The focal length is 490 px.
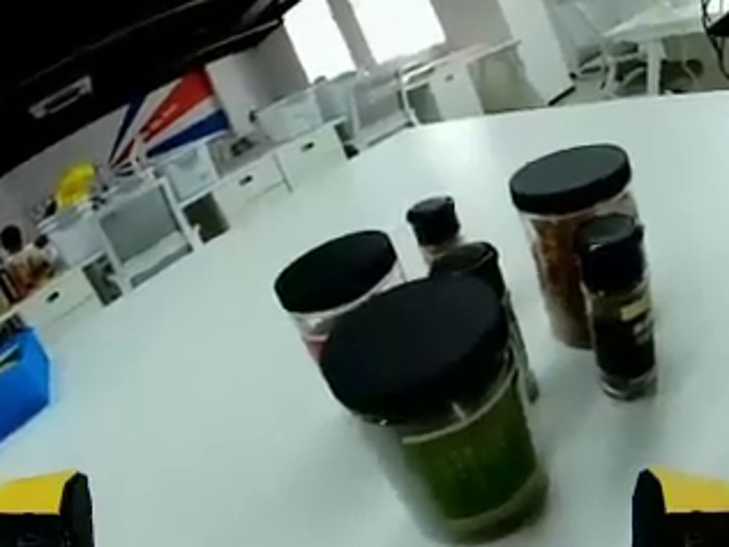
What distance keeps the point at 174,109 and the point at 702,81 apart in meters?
6.448

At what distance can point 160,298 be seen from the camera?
907 millimetres

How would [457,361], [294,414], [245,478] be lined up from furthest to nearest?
[294,414] → [245,478] → [457,361]

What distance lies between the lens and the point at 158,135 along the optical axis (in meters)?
5.899

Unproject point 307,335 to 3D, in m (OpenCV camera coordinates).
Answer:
(-0.036, 0.040, 0.313)

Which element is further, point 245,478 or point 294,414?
point 294,414

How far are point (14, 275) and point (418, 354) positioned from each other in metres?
2.648

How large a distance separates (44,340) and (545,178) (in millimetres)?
2447

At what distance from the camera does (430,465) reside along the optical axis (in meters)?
0.198

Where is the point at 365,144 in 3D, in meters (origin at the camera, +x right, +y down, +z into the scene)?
(0.007, -0.772, 2.853)

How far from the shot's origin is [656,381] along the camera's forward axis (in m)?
0.262

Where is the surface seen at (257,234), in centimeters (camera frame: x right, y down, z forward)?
(-23.0, -8.3, 102.9)

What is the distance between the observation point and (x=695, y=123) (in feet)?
1.888

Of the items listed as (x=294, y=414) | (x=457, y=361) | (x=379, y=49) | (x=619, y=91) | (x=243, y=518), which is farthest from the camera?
(x=379, y=49)

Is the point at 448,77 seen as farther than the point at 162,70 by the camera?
No

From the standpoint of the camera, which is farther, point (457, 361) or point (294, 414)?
point (294, 414)

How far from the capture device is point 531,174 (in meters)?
0.310

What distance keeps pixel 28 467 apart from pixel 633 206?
27.57 inches

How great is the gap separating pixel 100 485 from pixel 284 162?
2349 mm

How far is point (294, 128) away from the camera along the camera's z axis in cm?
273.5

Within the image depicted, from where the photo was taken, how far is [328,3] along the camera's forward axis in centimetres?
552.9

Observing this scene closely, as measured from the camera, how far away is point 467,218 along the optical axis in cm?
63.0

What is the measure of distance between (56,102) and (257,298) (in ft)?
19.783
